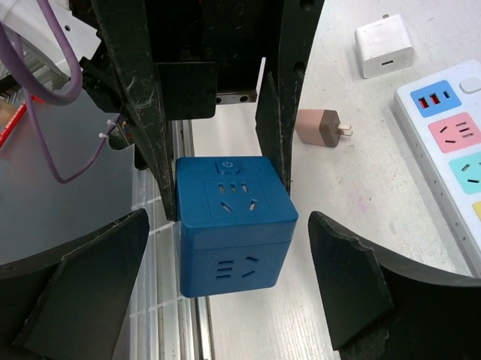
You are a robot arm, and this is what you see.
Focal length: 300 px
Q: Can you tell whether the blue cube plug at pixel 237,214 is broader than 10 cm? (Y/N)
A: N
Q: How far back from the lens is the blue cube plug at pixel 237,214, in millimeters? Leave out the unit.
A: 145
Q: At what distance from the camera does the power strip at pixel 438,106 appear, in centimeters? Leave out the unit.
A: 28.0
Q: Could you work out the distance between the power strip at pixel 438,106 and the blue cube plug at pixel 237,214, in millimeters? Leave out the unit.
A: 251
